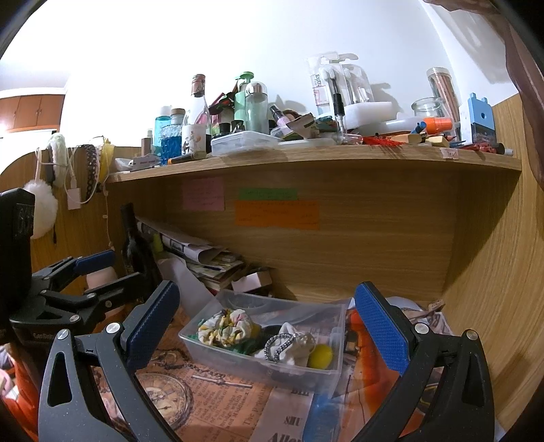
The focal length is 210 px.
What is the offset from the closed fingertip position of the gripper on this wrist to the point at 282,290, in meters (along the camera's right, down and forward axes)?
(0.039, 0.127, 0.379)

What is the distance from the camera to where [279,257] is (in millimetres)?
494

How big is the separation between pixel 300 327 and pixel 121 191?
541 mm

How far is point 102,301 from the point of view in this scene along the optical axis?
0.095m

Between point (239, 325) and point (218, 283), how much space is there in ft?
0.541

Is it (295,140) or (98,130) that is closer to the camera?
(295,140)

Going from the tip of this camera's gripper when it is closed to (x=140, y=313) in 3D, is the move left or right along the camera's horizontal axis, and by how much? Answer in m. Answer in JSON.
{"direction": "left", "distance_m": 0.058}

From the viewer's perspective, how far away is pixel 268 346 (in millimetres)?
281

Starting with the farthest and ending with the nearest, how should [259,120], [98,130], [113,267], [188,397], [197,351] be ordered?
[98,130] > [113,267] > [259,120] > [197,351] > [188,397]

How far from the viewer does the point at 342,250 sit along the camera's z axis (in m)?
0.430

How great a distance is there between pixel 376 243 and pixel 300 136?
29.1 centimetres

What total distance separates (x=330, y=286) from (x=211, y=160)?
0.374 metres

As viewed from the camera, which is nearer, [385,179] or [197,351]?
[197,351]

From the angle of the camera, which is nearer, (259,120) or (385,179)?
(259,120)

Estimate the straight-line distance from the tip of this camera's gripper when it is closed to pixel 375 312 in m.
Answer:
0.069

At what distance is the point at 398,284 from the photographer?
390 mm

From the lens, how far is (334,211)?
420mm

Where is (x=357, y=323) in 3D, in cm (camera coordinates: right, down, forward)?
(20.4, 22.1, 40.6)

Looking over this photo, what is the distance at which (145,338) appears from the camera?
0.068m

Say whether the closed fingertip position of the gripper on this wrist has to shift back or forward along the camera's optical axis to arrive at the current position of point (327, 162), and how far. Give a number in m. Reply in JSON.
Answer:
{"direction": "forward", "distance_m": 0.108}

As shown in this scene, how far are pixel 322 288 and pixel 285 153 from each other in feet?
1.162

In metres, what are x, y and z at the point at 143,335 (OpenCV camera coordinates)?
(-0.052, 0.046, 0.068)

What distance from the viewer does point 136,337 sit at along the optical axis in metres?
0.064

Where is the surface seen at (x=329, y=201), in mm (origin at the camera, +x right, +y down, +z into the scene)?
(129, -50, 419)

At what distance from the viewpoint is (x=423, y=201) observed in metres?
0.334

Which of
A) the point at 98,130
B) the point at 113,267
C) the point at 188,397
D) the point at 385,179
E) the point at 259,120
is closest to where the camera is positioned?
the point at 188,397

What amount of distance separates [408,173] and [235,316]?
417 mm
